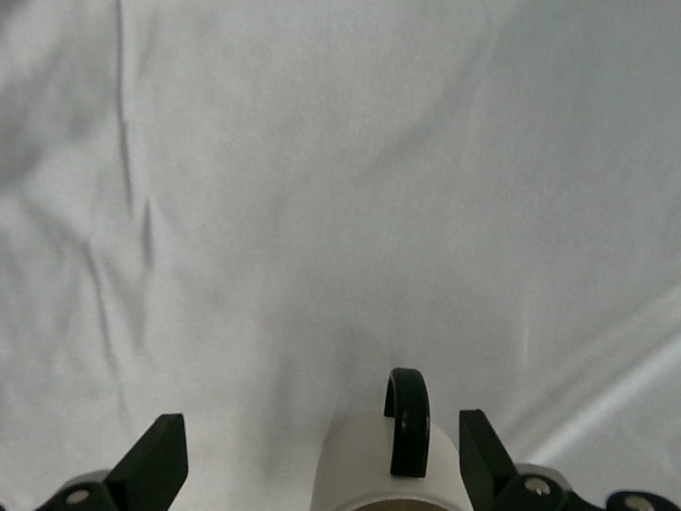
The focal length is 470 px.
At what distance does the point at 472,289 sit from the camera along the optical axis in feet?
0.853

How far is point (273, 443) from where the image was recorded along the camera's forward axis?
11.01 inches

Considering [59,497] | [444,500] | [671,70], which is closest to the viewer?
[59,497]

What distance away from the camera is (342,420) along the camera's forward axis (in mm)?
276

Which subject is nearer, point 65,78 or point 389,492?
point 389,492

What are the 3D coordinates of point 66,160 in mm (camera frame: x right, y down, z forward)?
(-150, -52, 258)

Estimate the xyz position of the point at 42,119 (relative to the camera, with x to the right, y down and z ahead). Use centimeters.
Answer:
(-16.2, -7.4, 25.4)

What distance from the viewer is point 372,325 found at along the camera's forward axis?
26.6 cm

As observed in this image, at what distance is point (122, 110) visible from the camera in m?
0.252

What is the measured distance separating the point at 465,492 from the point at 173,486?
11.4 centimetres

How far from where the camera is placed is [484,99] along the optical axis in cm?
24.4

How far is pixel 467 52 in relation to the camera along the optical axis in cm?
24.1

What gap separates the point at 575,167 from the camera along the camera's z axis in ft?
0.813

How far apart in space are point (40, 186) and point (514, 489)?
0.901 feet

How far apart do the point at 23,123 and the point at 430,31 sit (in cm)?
22.5

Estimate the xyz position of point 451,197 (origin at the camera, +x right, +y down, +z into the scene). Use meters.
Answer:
(0.061, -0.032, 0.253)

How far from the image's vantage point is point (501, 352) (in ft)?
0.869

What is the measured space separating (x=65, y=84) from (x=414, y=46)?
0.188 meters

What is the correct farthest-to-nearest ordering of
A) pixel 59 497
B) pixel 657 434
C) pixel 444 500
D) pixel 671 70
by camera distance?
pixel 657 434
pixel 671 70
pixel 444 500
pixel 59 497

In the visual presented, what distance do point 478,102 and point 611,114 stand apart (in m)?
0.072

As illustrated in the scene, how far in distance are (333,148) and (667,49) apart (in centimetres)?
18.3

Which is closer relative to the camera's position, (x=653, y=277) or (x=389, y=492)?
(x=389, y=492)

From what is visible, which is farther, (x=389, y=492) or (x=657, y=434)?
(x=657, y=434)
